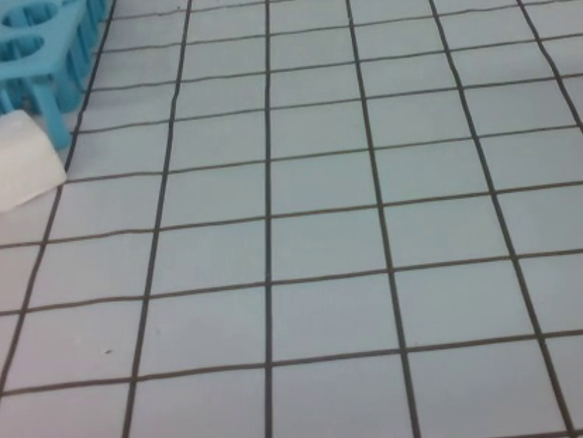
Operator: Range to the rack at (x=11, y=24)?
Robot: Close to 427mm.
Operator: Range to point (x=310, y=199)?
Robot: Close to 377mm.
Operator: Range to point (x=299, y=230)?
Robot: Close to 363mm.
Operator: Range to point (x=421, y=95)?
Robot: Close to 427mm.
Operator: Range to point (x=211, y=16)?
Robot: Close to 510mm.
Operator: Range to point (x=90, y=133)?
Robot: Close to 431mm.
